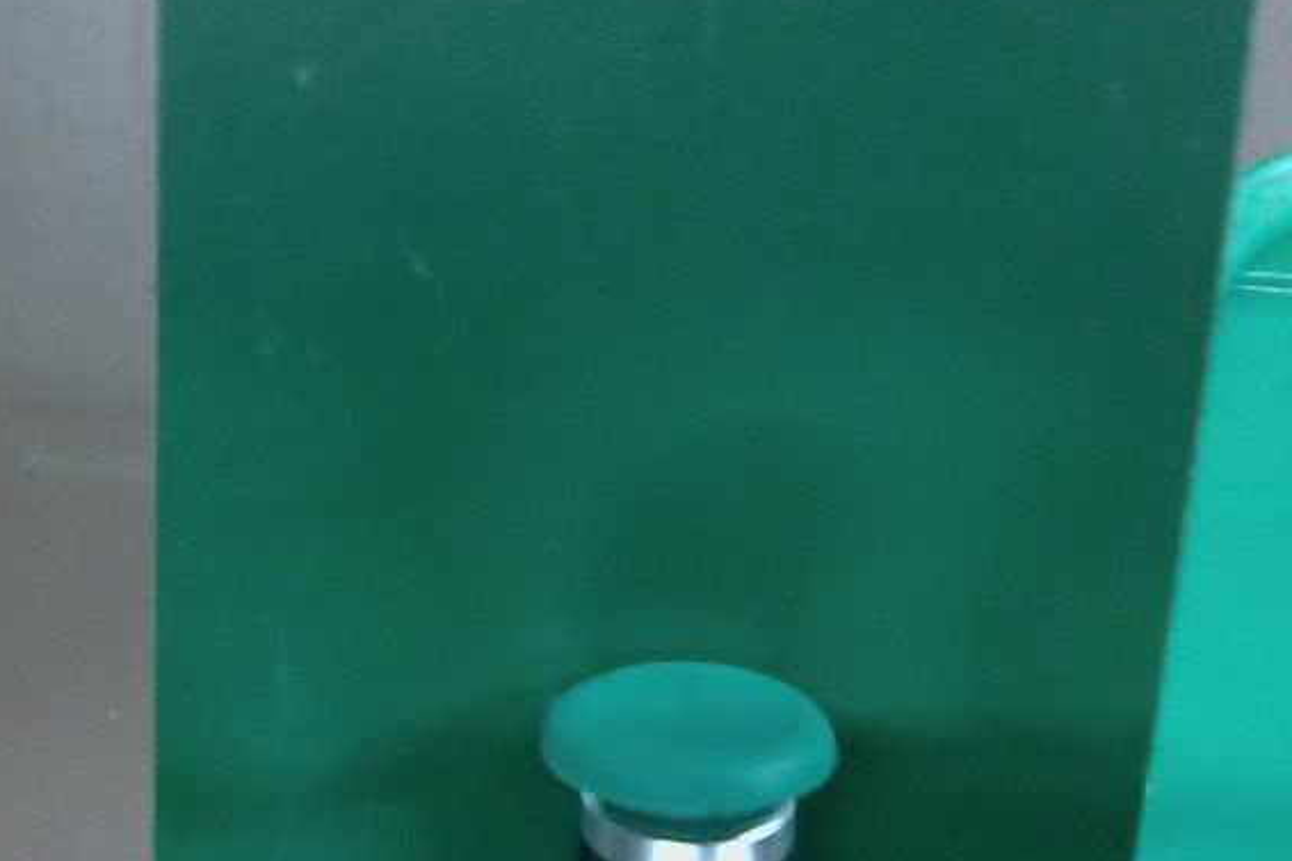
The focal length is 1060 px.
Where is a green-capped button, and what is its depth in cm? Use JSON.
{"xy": [669, 741], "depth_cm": 13.3}
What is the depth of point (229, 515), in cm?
13.4
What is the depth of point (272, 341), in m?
0.130
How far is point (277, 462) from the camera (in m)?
0.133
